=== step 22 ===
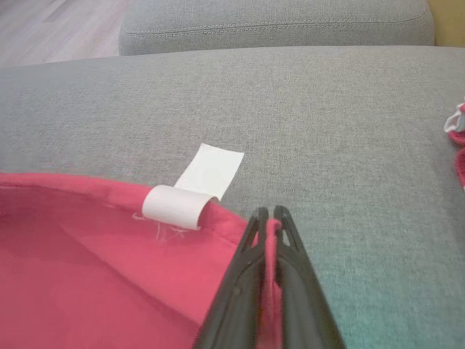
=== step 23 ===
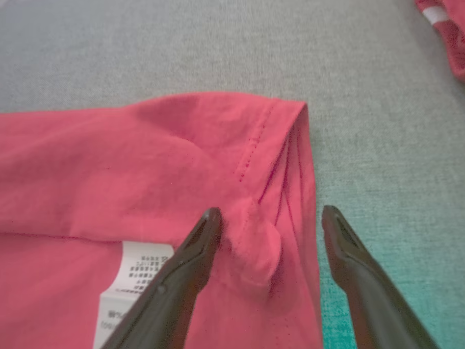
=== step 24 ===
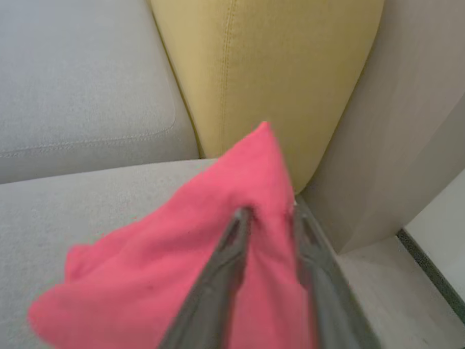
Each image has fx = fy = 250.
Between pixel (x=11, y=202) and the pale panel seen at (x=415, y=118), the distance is 60.1 cm.
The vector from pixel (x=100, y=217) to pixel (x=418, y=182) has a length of 57.6 cm.
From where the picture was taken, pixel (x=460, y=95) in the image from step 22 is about 19.6 cm away.
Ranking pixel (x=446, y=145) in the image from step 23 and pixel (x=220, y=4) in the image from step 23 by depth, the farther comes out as pixel (x=220, y=4) in the image from step 23.
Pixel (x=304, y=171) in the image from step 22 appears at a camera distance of 16.8 cm.
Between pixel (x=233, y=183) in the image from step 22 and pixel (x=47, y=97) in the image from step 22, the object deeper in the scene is pixel (x=47, y=97) in the image from step 22.
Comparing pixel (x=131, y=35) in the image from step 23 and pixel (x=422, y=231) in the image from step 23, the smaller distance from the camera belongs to pixel (x=422, y=231) in the image from step 23.
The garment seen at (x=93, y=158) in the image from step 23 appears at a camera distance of 12.5 cm.
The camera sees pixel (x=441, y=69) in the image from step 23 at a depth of 13.7 cm.
